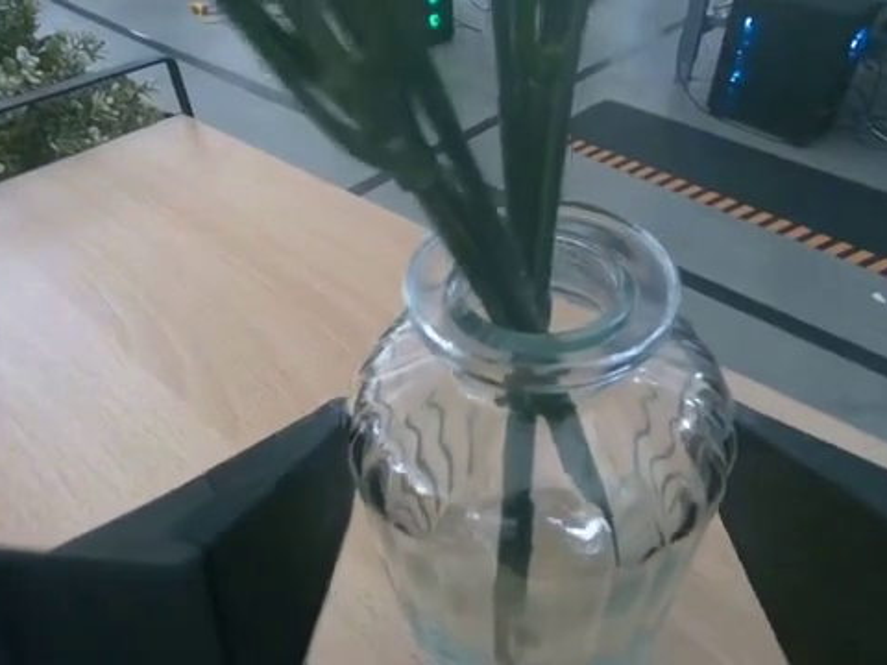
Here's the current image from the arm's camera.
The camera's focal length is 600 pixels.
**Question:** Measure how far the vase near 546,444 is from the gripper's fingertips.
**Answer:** The distance separating the vase near 546,444 from the fingertips is 27 mm.

